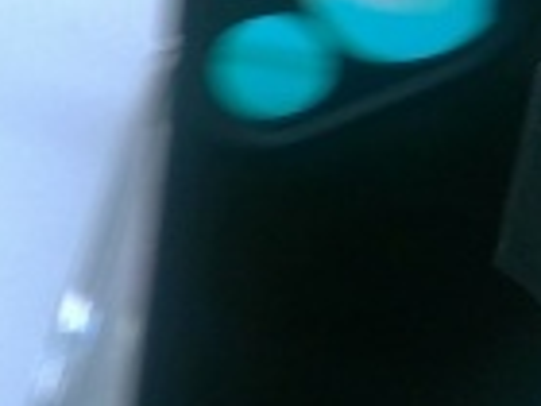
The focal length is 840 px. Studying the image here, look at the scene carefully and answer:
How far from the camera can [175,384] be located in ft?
0.567

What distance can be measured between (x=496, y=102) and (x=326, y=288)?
0.044 metres

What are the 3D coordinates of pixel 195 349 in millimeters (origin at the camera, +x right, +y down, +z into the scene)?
(-15, 28, 168)

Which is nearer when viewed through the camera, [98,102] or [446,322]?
[446,322]

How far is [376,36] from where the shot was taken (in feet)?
0.491

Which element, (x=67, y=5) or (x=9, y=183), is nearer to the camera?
(x=9, y=183)

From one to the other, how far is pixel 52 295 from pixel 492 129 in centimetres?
12.1

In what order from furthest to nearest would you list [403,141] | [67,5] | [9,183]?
[67,5], [9,183], [403,141]

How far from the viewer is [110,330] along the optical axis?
8.55 inches

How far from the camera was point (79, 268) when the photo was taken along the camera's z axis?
0.731 ft

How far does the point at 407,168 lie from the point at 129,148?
0.333 feet

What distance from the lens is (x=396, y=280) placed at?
0.164 m

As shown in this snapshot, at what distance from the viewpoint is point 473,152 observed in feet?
0.506

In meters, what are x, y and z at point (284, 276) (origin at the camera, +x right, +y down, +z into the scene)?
(0.002, 0.013, 0.162)

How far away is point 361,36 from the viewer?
0.150 metres

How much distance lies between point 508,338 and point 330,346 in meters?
0.031

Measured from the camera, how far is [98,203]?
23.0 cm
